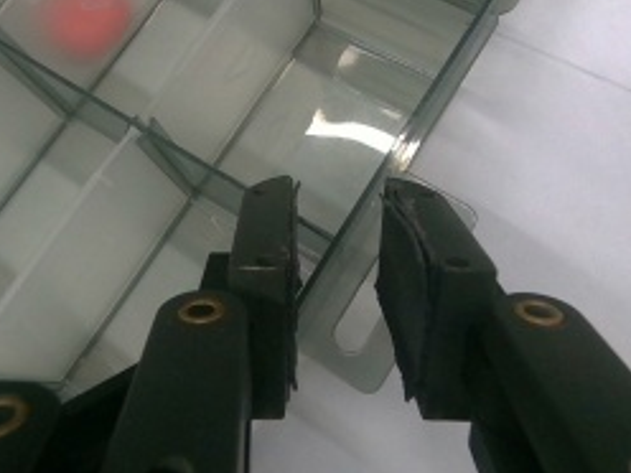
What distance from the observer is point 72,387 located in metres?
0.142

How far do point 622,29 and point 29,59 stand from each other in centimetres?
15.5

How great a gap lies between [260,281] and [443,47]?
4.40 inches

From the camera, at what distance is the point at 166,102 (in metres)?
0.118

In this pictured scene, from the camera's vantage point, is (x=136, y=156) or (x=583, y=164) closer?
(x=136, y=156)

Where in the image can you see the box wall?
(418, 120)

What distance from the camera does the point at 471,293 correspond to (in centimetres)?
7.2

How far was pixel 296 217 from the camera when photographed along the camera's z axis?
0.304 ft

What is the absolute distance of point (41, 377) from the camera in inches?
5.25

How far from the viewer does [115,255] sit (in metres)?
0.133

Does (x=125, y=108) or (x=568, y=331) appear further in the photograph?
(x=125, y=108)

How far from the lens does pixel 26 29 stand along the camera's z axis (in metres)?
0.133

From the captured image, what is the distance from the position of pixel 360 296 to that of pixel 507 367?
7.9 centimetres

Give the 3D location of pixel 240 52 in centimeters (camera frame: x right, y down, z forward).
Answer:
(-1.8, -4.5, 13.4)

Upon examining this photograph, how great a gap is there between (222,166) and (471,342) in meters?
0.098

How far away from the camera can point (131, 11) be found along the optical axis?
162mm

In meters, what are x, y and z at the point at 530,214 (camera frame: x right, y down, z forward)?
(0.055, -0.006, 0.144)
